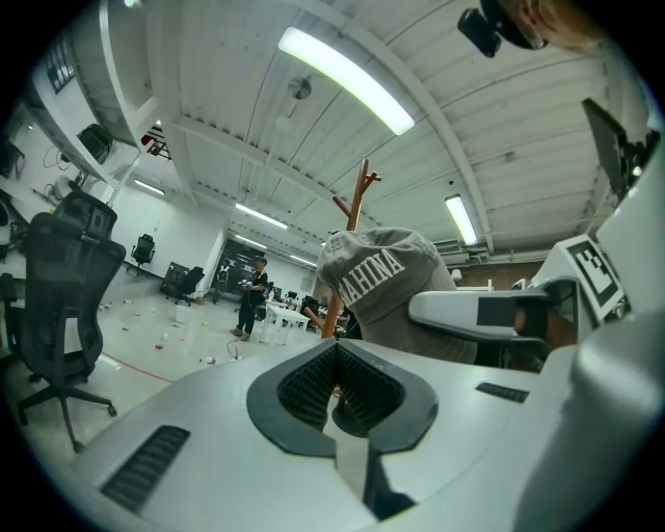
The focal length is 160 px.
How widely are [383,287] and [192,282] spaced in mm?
4888

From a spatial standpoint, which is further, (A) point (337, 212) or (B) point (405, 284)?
(A) point (337, 212)

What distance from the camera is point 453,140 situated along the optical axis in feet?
3.124

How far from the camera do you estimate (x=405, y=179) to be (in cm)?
178.5

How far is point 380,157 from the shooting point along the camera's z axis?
5.226 feet

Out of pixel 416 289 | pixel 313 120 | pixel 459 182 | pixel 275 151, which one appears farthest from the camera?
pixel 275 151

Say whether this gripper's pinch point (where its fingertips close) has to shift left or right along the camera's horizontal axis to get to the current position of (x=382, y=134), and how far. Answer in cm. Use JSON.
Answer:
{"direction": "right", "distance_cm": 48.9}

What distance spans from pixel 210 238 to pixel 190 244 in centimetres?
57.7

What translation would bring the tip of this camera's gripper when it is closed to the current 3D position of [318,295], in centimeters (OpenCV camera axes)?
(-55.5, 98.4, 506.5)

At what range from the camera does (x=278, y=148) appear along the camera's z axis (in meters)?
1.749

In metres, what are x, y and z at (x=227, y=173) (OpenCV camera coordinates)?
(-2.020, -1.726, 2.353)

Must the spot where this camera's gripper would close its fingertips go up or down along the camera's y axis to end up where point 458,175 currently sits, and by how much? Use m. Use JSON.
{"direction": "up", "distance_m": 1.115}

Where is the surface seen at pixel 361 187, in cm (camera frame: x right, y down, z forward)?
(9.5, -28.1, 53.1)

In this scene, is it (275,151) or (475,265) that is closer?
(275,151)

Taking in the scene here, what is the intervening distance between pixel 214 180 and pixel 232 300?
12.234ft

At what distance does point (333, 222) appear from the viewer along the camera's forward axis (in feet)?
10.993

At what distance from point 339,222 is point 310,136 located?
1903 millimetres

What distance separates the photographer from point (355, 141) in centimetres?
148.1

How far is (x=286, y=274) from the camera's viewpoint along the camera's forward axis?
4.959 meters

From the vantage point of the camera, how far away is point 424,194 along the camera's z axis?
6.307ft

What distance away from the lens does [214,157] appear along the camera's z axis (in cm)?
196.9

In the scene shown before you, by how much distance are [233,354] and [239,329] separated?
1043mm

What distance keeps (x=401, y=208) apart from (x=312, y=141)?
1.653 metres

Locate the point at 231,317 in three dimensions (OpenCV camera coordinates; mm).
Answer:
(-2663, 1358, 3496)

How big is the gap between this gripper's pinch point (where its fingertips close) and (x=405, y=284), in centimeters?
6.2

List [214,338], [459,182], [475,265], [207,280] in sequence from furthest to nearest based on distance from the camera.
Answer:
1. [207,280]
2. [475,265]
3. [214,338]
4. [459,182]

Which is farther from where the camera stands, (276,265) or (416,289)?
(276,265)
